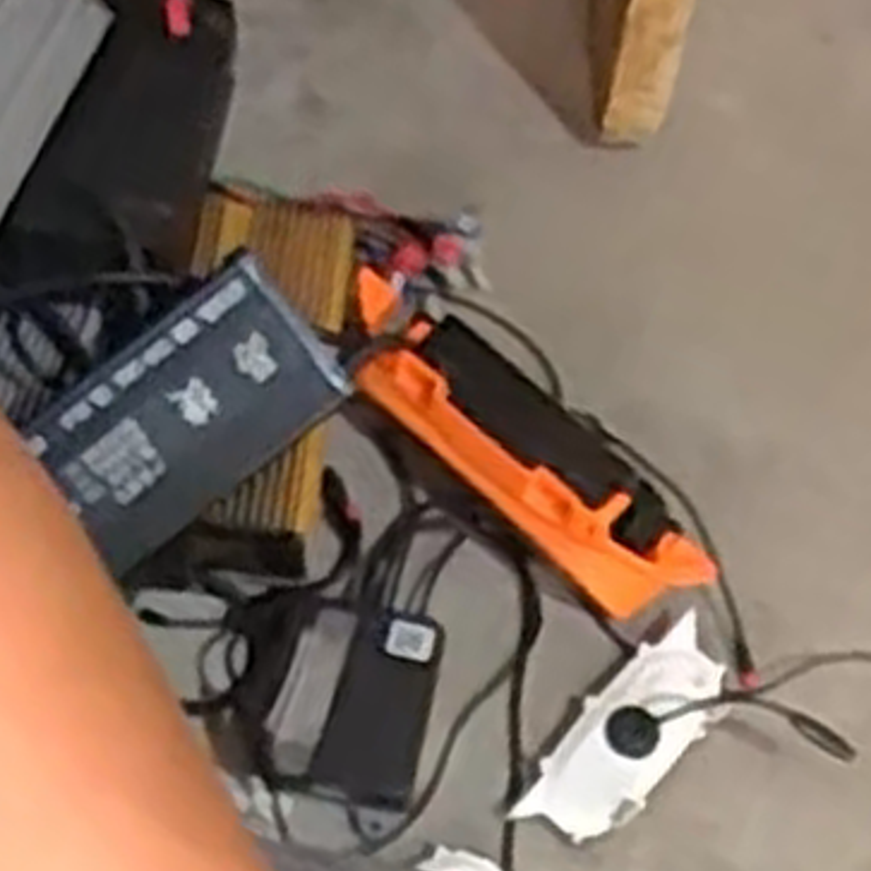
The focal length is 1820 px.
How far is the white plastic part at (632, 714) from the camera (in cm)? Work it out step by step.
Edges: (695, 611), (514, 822)
Actual size ≈ 15.1 cm
Size in the image = sqrt((695 - 514)^2 + (822 - 611)^2) = 278 px
Depth = focal length * actual size / size in the image = 1820 * 15.1 / 278 = 98.9 cm
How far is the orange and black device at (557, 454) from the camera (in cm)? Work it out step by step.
Edges: (391, 335), (683, 606)
Actual size ≈ 22.7 cm
Size in the image = sqrt((683 - 391)^2 + (606 - 335)^2) = 398 px
Depth = focal length * actual size / size in the image = 1820 * 22.7 / 398 = 103.8 cm
